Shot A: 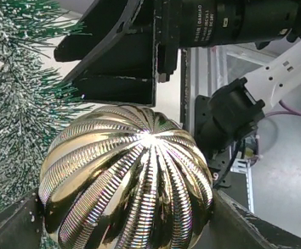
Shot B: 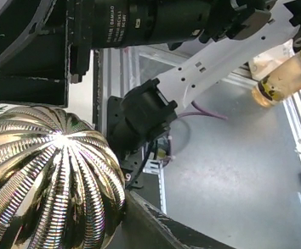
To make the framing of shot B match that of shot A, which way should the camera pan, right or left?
Left
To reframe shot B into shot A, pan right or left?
Left
